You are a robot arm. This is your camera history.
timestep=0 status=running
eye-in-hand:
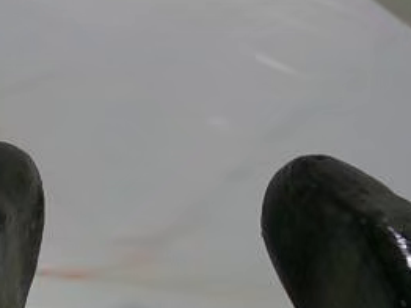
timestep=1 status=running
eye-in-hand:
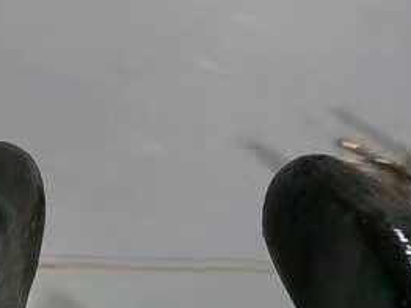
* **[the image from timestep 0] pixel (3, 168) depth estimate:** 8.8 centimetres
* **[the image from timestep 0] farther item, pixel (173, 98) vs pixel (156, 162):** pixel (173, 98)
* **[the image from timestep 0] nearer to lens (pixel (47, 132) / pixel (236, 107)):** pixel (47, 132)
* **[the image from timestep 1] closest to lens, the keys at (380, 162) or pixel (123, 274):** pixel (123, 274)
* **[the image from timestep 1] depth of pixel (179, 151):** 27.8 centimetres
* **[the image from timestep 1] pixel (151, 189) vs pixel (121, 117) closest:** pixel (151, 189)
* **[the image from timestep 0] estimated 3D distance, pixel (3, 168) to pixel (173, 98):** 25.2 centimetres
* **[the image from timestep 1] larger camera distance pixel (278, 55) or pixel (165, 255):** pixel (278, 55)
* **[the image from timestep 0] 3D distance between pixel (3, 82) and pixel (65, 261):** 13.3 centimetres
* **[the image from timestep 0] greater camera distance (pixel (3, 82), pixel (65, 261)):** pixel (3, 82)
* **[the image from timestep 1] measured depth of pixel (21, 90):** 28.1 centimetres
